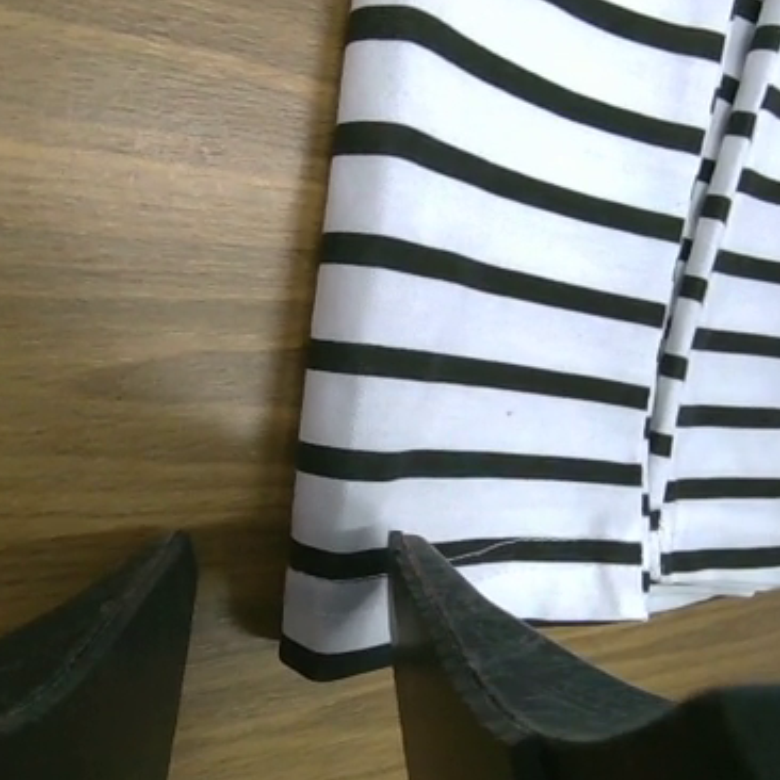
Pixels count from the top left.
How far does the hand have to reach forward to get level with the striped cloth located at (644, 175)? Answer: 7.8 cm
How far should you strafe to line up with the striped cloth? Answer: 7.6 cm to the right
